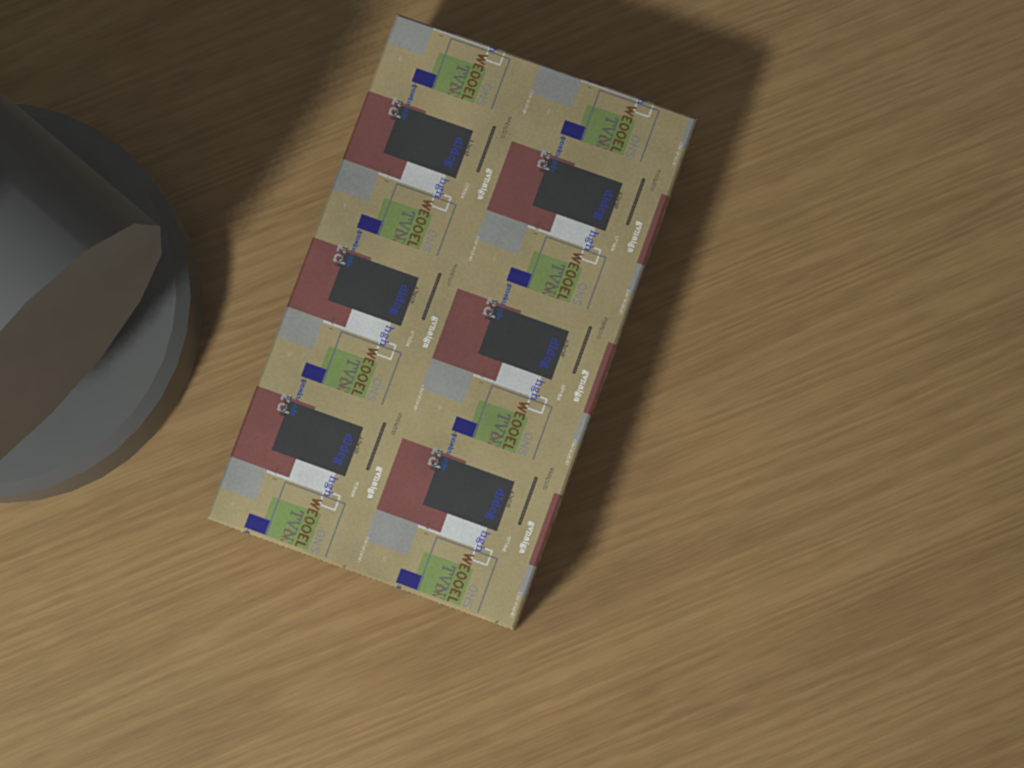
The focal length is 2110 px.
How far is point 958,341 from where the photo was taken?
71.8 cm

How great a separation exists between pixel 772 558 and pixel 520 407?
0.111 metres

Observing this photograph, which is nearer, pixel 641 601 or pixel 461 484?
pixel 461 484

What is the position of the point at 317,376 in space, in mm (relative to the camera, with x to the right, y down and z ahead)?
(-61, -2, 661)

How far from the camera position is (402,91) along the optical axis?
0.672m

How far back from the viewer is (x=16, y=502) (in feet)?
2.344

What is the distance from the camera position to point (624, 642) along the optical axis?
70.7 cm

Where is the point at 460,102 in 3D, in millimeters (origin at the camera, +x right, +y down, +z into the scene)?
(-16, -90, 671)

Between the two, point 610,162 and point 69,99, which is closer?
point 610,162

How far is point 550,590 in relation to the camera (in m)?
0.709

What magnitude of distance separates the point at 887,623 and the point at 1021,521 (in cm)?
5.7

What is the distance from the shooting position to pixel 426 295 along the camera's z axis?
0.664 m

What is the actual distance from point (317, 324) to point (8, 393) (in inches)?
4.54

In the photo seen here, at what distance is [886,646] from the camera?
27.78 inches

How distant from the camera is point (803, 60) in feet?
2.396

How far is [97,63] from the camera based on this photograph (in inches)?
28.85

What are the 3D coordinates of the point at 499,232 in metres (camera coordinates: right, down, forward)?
(-0.004, -0.048, 0.666)

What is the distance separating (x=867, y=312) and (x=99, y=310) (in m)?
0.267

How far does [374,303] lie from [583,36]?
0.136m

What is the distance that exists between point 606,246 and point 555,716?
6.29 inches
